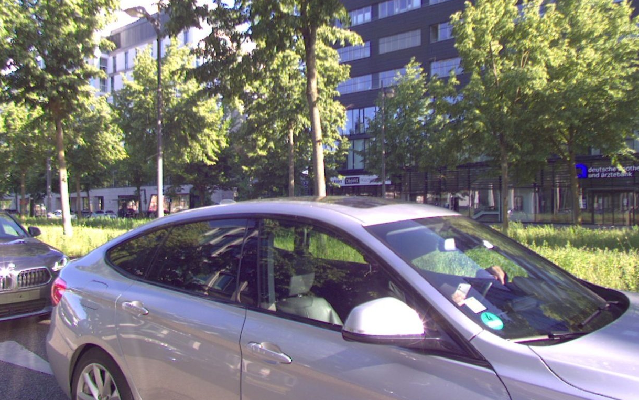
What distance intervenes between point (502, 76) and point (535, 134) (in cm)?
1097

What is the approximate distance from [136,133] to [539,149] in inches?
887

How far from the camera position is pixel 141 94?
2995 centimetres

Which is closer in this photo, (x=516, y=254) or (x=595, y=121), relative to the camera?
(x=516, y=254)

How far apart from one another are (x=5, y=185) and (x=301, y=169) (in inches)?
2011

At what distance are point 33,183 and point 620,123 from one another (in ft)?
196

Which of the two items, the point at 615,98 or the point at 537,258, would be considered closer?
the point at 537,258

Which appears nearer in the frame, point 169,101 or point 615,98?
point 615,98

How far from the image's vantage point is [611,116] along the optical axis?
25897 millimetres

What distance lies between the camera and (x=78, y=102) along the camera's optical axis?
15.9m

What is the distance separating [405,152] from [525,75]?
47.7 feet

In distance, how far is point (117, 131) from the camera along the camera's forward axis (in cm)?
3726

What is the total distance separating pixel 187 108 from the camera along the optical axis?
28987 mm

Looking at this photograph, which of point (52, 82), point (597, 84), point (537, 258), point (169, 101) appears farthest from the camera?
point (169, 101)

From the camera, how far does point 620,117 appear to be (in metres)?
25.9

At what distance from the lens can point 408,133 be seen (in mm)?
32656

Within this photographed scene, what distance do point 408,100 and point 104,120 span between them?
18.7 metres

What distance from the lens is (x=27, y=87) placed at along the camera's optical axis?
51.1 ft

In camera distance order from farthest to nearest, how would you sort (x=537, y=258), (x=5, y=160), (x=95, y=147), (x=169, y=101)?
(x=5, y=160) > (x=95, y=147) > (x=169, y=101) > (x=537, y=258)

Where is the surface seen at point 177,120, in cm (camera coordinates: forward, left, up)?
(2859, 792, 430)

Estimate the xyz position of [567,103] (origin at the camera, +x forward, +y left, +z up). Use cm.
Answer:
(1815, -821, 312)

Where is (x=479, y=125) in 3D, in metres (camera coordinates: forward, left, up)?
(17.81, -5.26, 2.41)

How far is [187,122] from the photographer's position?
29.7 m
